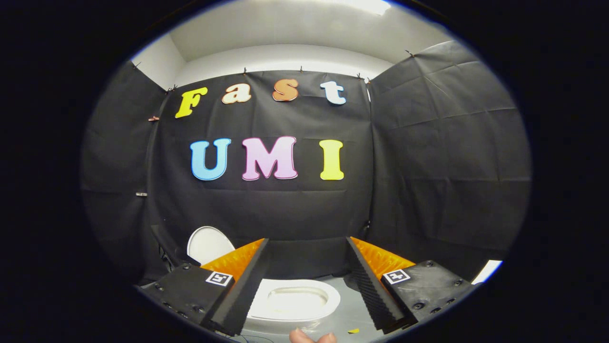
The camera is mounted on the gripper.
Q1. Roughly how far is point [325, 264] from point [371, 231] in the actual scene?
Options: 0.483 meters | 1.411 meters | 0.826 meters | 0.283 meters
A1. 0.483 meters

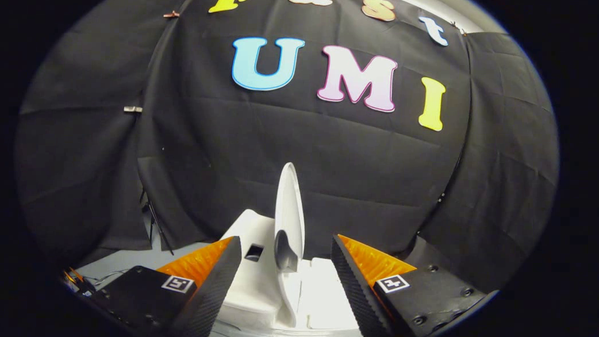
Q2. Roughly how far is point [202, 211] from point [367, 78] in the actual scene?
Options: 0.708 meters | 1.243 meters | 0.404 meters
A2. 1.243 meters

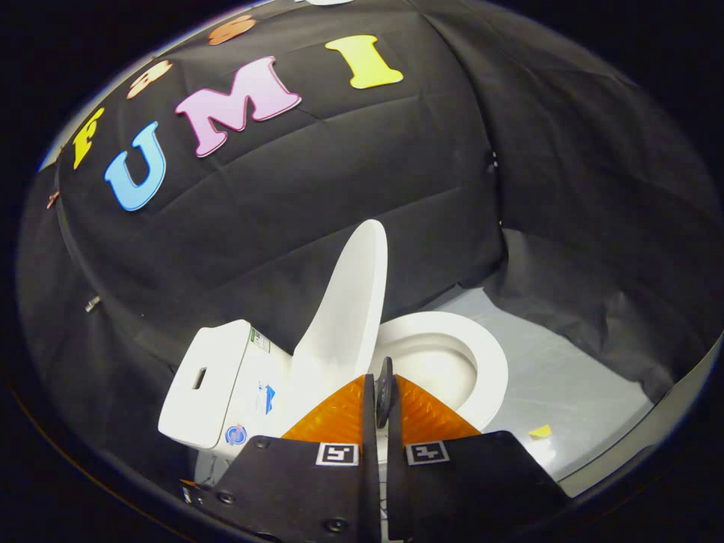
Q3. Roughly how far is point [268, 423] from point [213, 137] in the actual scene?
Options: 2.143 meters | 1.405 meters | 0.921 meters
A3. 0.921 meters

